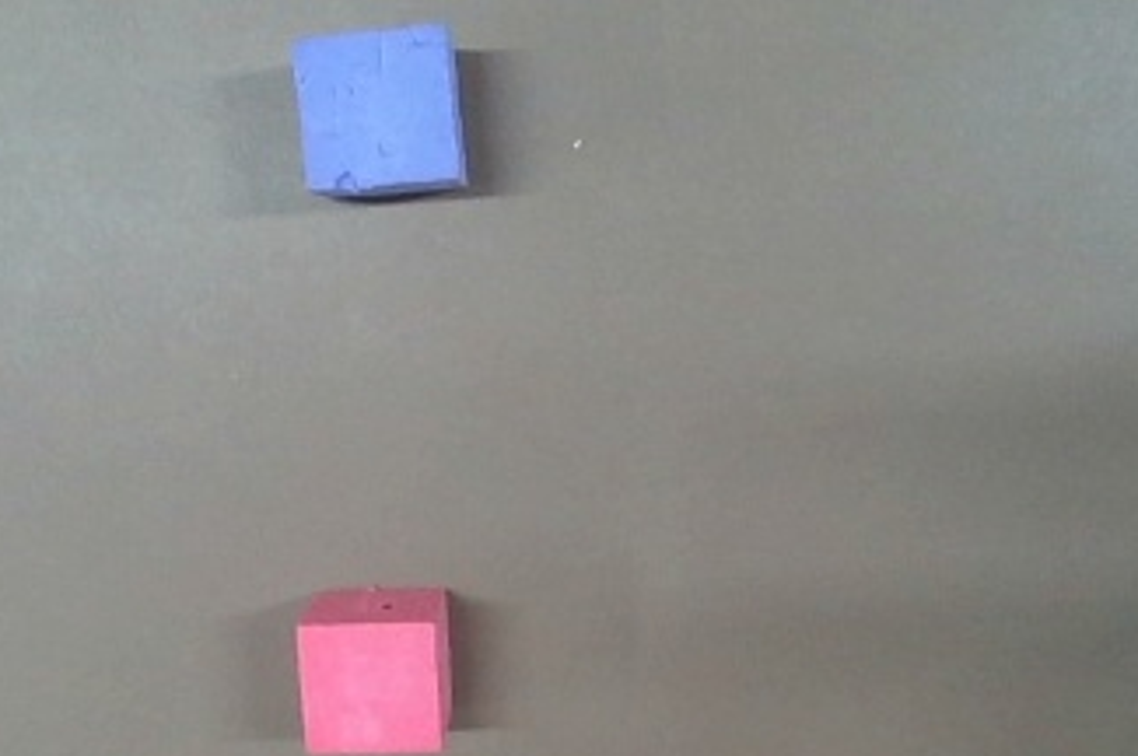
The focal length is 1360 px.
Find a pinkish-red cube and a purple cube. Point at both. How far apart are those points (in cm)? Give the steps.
Pinkish-red cube: pixel (376, 645), depth ≈ 57.9 cm
Purple cube: pixel (383, 120), depth ≈ 52.7 cm
Gap across the image ≈ 20.7 cm
Depth gap = 57.9 - 52.7 = 5.2 cm
Total distance = sqrt(gap across the image^2 + depth gap^2) = sqrt(20.7^2 + 5.2^2) = 21.3 cm
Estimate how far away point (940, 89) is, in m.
0.575
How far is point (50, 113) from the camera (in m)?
0.590
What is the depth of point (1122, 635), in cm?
62.3
